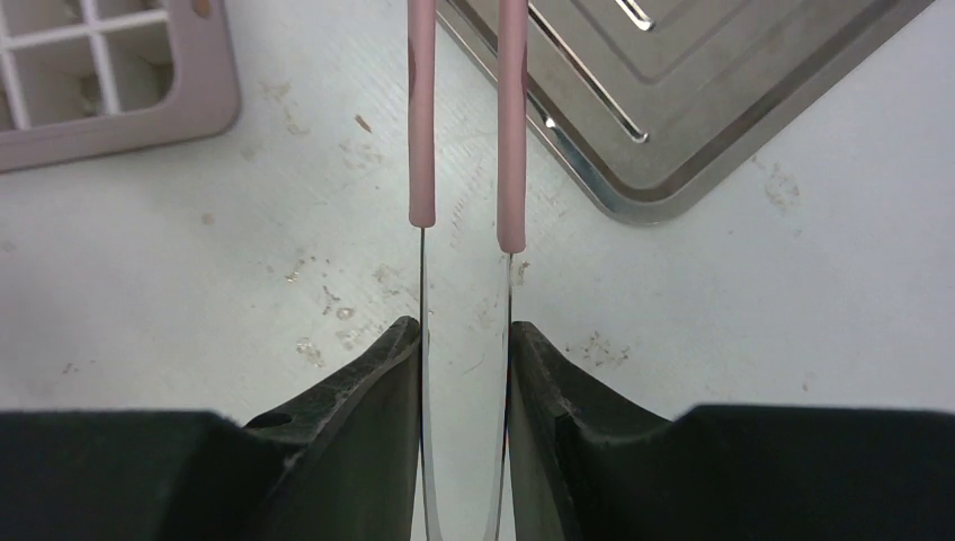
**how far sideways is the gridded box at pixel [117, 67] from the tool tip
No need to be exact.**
Best guess: 18cm left.

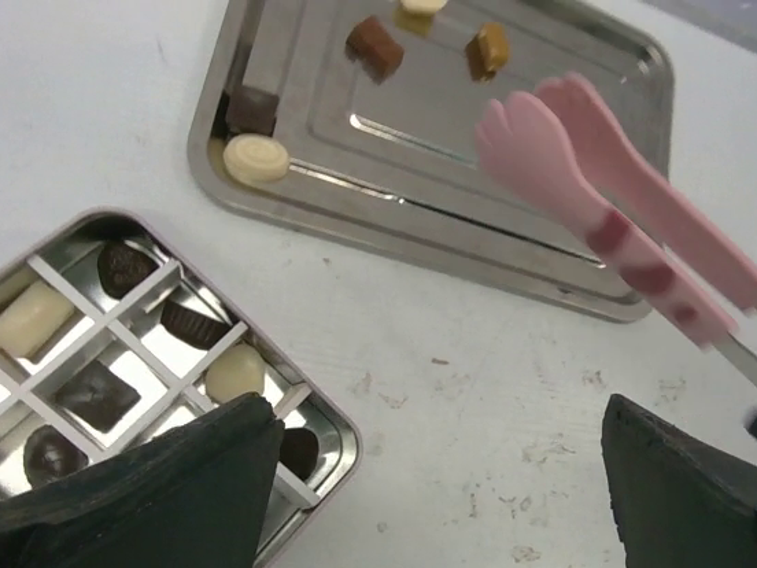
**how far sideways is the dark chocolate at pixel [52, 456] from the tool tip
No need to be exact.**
Best guess: 19cm left.

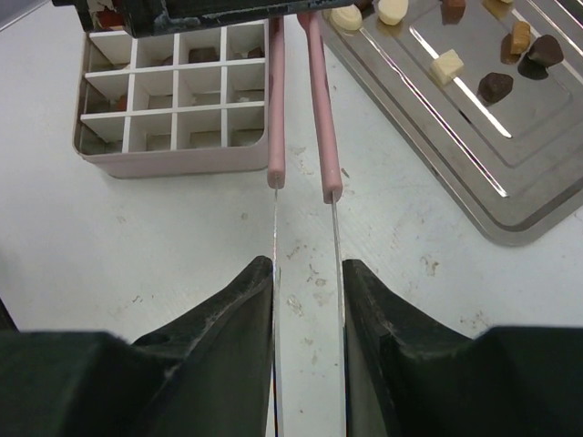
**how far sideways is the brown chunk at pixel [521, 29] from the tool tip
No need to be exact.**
Best guess: 22cm right.

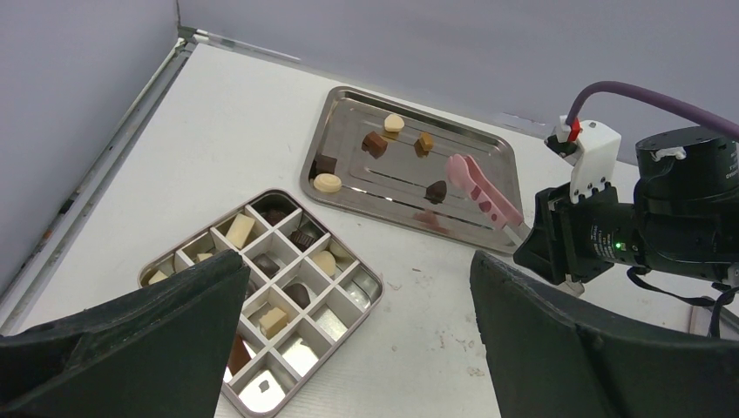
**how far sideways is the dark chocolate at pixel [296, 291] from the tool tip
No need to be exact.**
Best guess: 7cm left.

